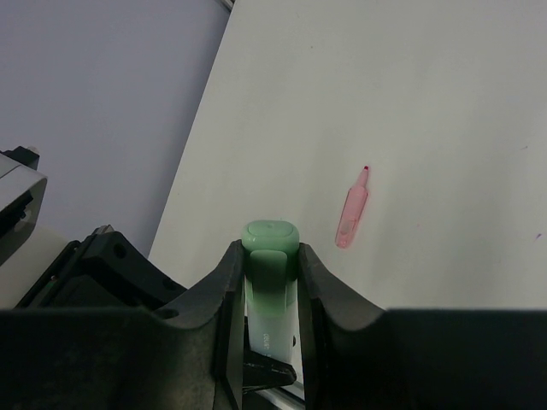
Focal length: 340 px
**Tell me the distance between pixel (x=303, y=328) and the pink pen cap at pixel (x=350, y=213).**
approximately 35.5 centimetres

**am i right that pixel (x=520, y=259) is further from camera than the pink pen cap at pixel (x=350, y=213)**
no

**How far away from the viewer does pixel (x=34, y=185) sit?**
approximately 12.8 centimetres

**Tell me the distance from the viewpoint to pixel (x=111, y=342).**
approximately 3.3 centimetres

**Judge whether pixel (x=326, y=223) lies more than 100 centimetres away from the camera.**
no

